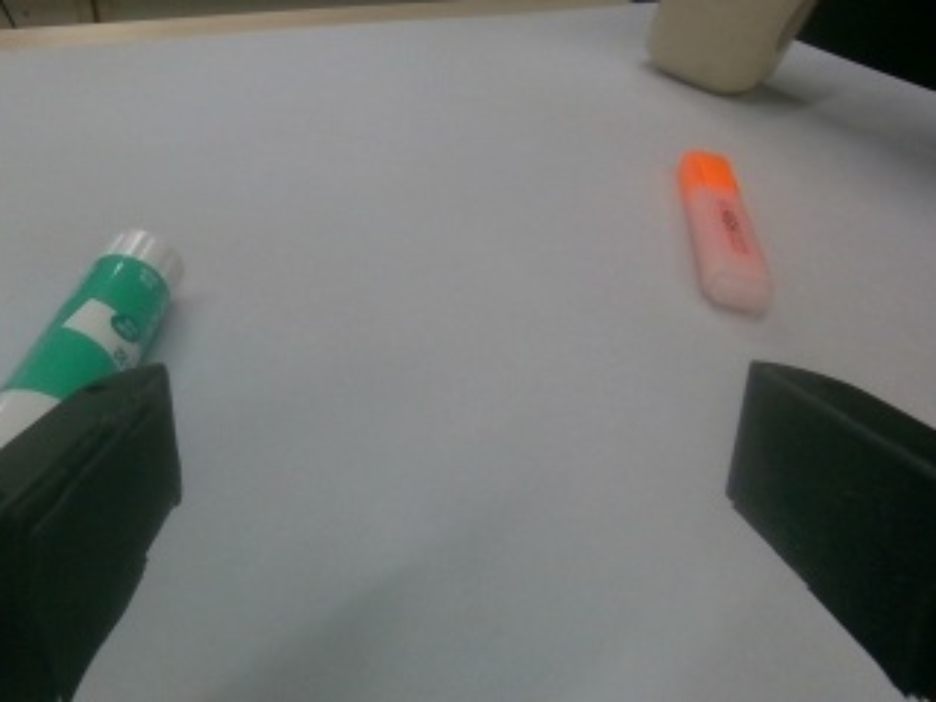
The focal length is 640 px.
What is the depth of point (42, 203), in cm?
24.6
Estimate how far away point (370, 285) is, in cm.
23.3
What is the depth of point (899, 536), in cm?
6.6
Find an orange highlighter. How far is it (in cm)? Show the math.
Position in the image: (726, 232)
Edge pixels: (691, 239), (751, 226)
Apparent size = √((751 - 691)² + (239 - 226)²) = 61 px
Actual size ≈ 2.6 cm
Distance = focal length × actual size / apparent size = 640 × 2.6 / 61 = 27.3 cm
